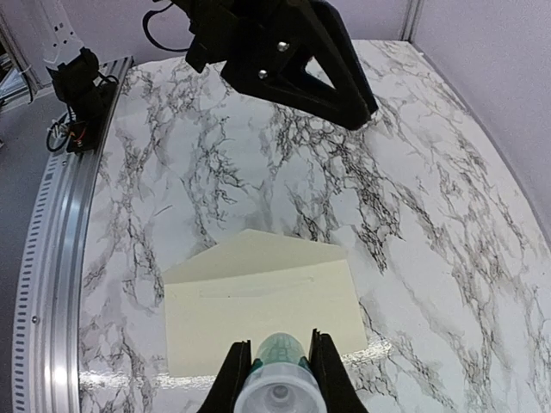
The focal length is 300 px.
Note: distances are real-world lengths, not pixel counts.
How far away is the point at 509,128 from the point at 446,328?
0.401 m

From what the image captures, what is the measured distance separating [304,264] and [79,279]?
29.7 cm

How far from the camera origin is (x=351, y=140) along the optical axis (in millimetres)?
445

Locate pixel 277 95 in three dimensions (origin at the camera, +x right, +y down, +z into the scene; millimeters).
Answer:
(5, -65, 169)

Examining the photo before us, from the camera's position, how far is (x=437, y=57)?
58.6 cm

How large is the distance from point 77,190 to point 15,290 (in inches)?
7.57

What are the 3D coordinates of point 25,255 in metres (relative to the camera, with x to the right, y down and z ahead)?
(-0.379, 0.080, 0.351)

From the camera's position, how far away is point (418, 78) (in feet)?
1.793

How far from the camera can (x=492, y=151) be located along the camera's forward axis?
436 mm

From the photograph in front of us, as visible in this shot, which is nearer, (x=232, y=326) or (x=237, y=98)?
(x=232, y=326)

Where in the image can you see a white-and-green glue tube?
[280, 379]

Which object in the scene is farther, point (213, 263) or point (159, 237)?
point (159, 237)

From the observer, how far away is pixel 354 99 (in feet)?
0.513

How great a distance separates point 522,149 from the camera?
397 mm

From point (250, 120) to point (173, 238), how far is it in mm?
231

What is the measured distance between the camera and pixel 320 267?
0.339 m

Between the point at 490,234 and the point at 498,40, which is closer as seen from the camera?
the point at 490,234

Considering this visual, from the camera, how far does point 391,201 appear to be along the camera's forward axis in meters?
0.385
